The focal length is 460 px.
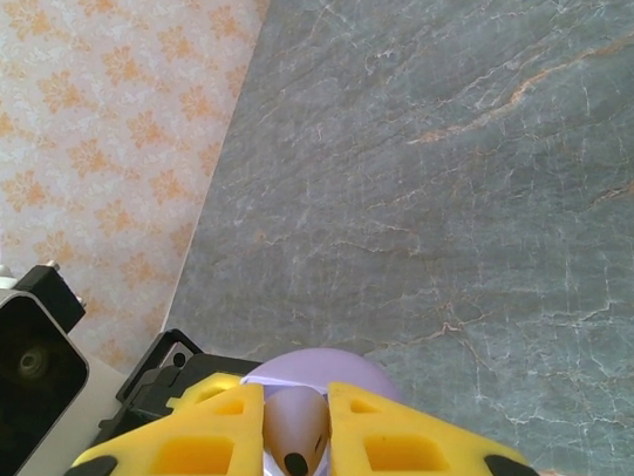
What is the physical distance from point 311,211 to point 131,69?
1.277ft

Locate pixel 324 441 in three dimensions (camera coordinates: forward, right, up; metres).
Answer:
(0.083, 0.001, -0.037)

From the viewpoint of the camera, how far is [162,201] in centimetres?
72.7

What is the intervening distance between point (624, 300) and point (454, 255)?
0.114 meters

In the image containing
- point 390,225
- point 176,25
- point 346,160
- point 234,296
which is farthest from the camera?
point 176,25

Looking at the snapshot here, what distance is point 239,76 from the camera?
773 millimetres

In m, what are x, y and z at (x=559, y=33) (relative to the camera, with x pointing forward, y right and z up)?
(0.336, 0.176, 0.149)

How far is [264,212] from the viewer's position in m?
0.556

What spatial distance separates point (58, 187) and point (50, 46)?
0.621 feet

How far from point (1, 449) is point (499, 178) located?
326 mm

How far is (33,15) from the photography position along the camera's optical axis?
0.576 m

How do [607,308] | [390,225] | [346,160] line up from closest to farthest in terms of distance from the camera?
[607,308]
[390,225]
[346,160]

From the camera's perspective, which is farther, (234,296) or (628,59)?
(234,296)

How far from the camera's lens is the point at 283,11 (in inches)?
26.04

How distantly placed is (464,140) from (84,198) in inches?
21.15

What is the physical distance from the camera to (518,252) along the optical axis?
12.41 inches

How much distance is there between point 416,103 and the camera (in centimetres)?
42.0

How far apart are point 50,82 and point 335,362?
65.4 cm

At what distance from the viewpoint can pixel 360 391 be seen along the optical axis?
8.6cm

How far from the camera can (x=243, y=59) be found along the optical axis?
77.2cm

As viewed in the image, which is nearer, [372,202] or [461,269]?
[461,269]

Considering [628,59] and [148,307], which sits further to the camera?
[148,307]

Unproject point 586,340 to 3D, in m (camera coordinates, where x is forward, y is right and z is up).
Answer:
(0.272, 0.157, -0.060)
